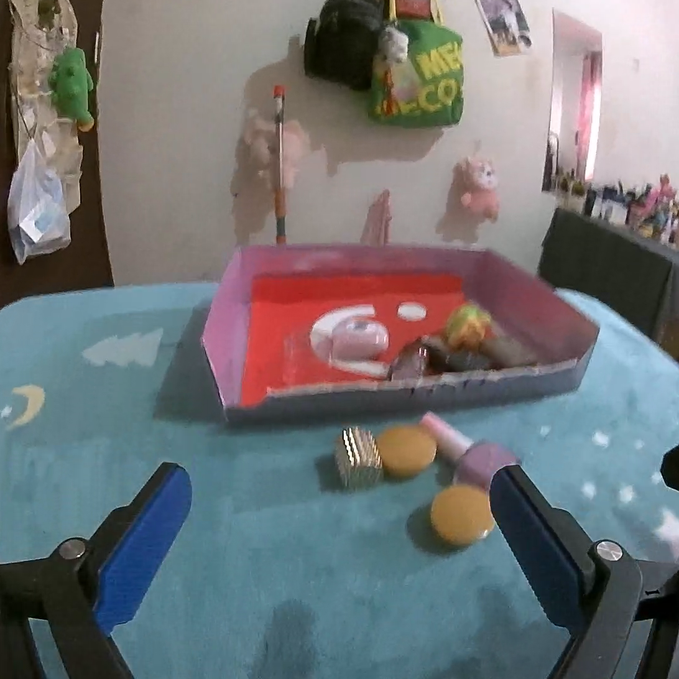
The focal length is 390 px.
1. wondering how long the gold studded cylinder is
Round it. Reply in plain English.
close to 0.04 metres
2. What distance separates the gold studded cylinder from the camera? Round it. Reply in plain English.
0.22 metres or so.
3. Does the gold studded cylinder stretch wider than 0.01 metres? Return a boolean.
True
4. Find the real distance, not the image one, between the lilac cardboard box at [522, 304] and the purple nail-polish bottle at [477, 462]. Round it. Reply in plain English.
About 0.25 metres, straight-line.
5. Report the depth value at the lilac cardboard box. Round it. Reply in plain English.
0.39 metres.
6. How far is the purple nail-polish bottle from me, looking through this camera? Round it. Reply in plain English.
It's about 0.22 metres away.
